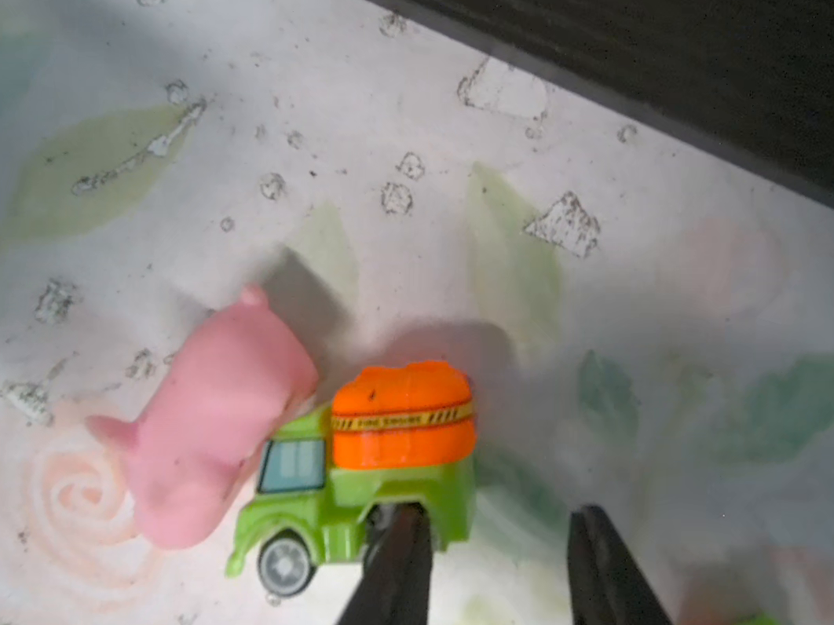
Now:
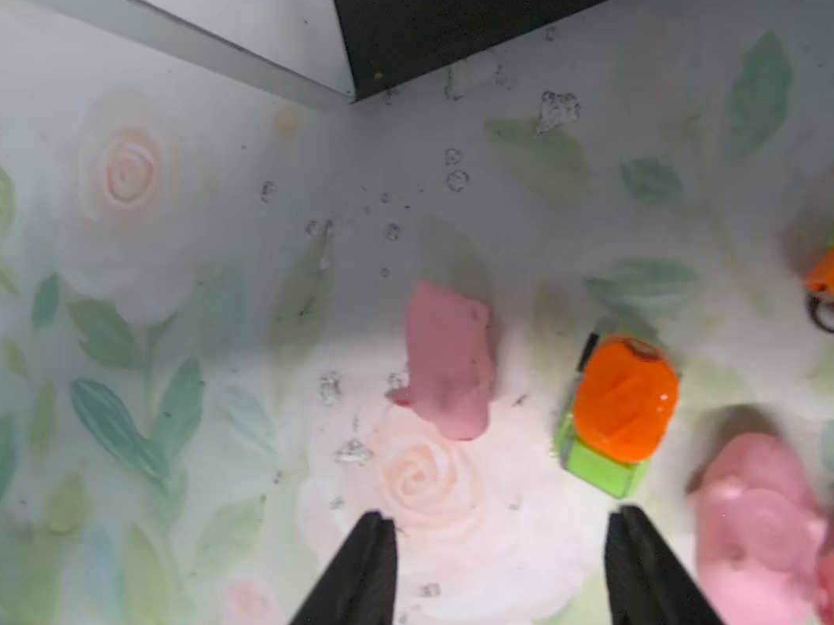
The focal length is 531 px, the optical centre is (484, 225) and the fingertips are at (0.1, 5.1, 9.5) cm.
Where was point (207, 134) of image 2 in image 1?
out of view
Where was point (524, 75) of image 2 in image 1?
[562, 151]
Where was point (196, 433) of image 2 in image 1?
out of view
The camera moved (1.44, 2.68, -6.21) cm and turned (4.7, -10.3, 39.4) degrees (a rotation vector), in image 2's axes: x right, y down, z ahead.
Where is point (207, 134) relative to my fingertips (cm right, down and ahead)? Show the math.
Match in image 1: out of view, so can't triangulate
Estimated depth ~ 22.5 cm
Right of the camera ~ -11.8 cm
Down from the camera ~ -3.6 cm
Offset = (right, down, depth) - fingertips = (-11.8, -3.6, 22.5) - (0.1, 5.1, 9.5) = (-11.9, -8.7, 13.0) cm
Is that point where the fingertips would close? no
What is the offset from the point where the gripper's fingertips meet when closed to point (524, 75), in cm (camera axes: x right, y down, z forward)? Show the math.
Match in image 1: (562, 151)
Lens distortion: small
Corrected for the turn = (562, 151) rotated by (-4.7, 10.3, -39.4) degrees = (601, 125)
Shift in x = 601 - 524 = 77 px
Pixels from centre = 601 - 484 = 117 px
Depth = (focal length * move right - pixels from centre * move ahead) / shift = (531 * 1.44 - 117 * (-6.21)) / 77 = (764.64 - (-726.57)) / 77 = 1491.21 / 77 = 19.4 cm
Right of the camera ~ 1.5 cm
Down from the camera ~ -5.1 cm
Offset = (right, down, depth) - fingertips = (1.5, -5.1, 19.4) - (0.1, 5.1, 9.5) = (1.4, -10.2, 9.9) cm
Is that point where the fingertips would close? no
